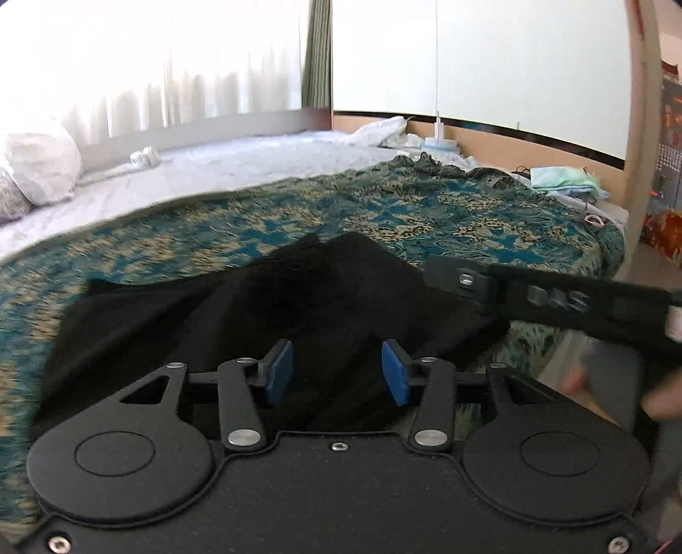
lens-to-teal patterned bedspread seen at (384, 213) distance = 1.7 ft
